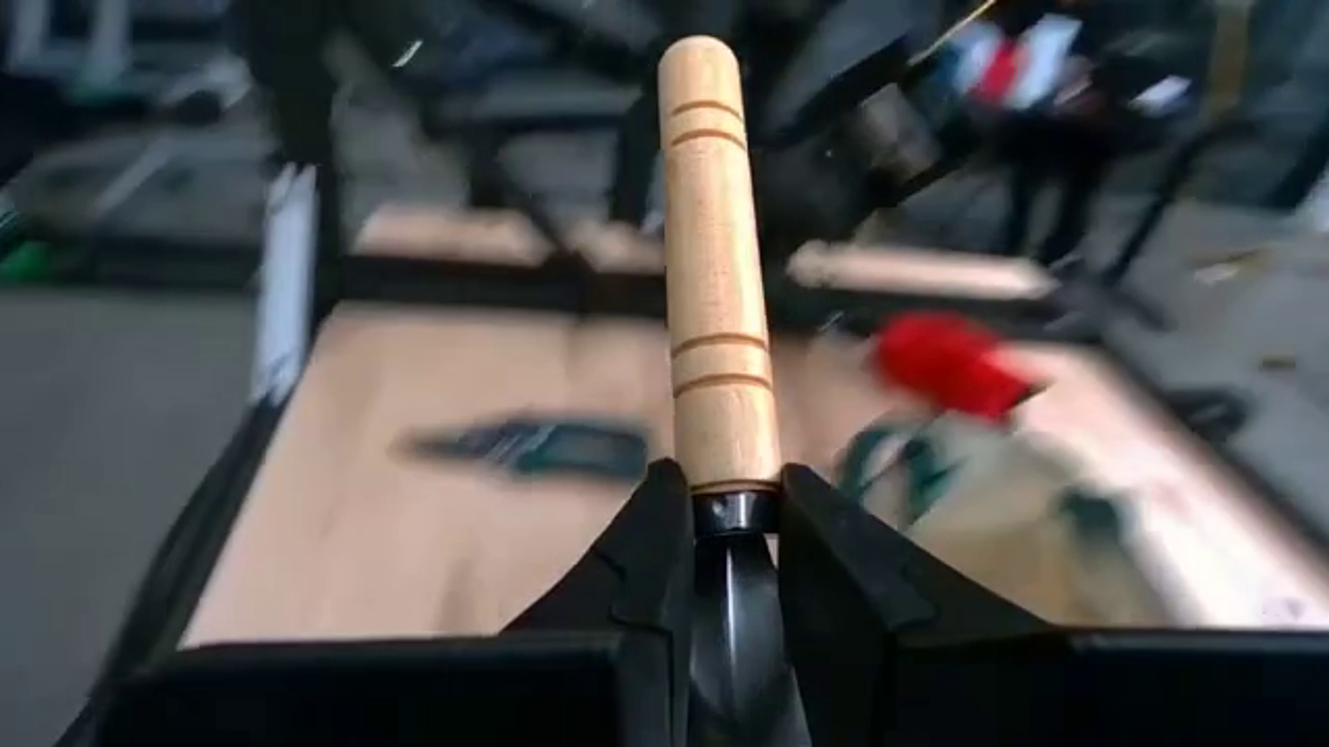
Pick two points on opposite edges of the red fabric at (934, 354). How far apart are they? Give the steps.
Real size ≈ 11.8 cm
Edges: (886, 327), (1020, 401)
Apparent size = √((1020 − 886)² + (401 − 327)²) = 153 px
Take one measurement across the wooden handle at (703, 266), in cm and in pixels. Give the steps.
Real size ≈ 1.5 cm
Edges: (668, 270), (759, 260)
Apparent size = √((759 − 668)² + (270 − 260)²) = 92 px
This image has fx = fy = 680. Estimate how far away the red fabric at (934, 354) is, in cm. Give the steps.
Depth = focal length × real size / apparent size = 680 × 11.8 / 153 = 52.4 cm
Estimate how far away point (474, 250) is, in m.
0.626
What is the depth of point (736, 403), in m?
0.102
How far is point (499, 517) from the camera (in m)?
0.394
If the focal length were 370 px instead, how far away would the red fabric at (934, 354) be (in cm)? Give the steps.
Depth = focal length × real size / apparent size = 370 × 11.8 / 153 = 28.5 cm
